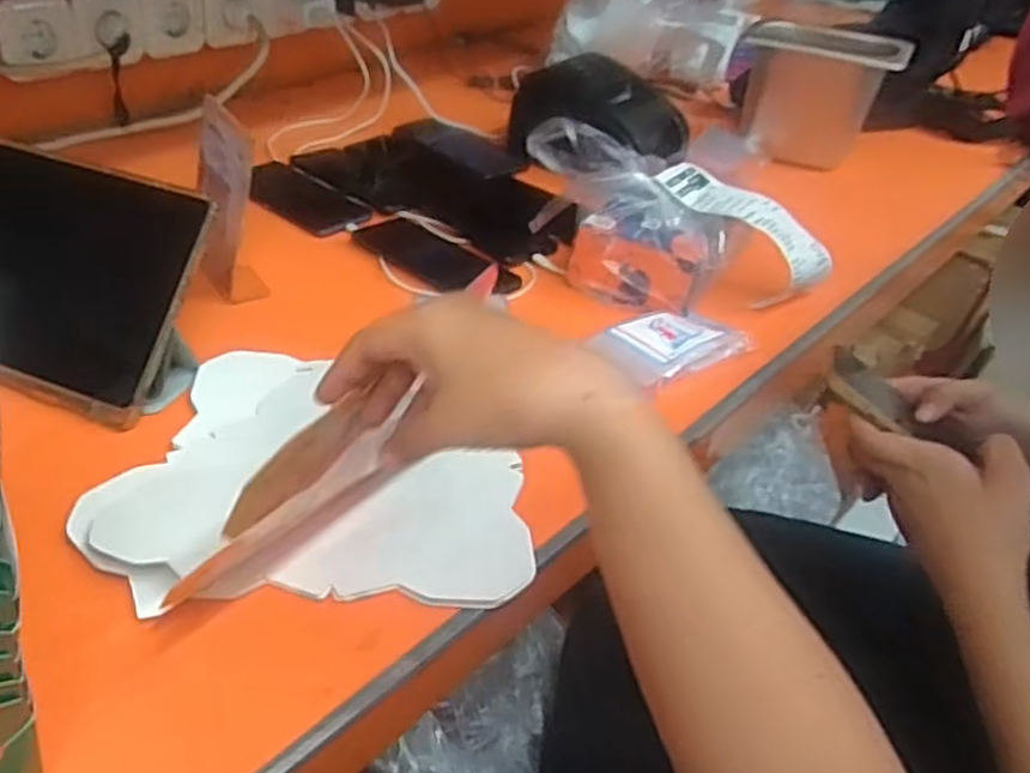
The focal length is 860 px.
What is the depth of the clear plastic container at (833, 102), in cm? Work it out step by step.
Edges: (742, 49), (913, 50)
Physical span ≈ 21.0 cm
Apparent span = √((913 - 742)² + (50 - 49)²) = 171 px
Depth = focal length · physical span / apparent span = 860 · 21.0 / 171 = 105.6 cm
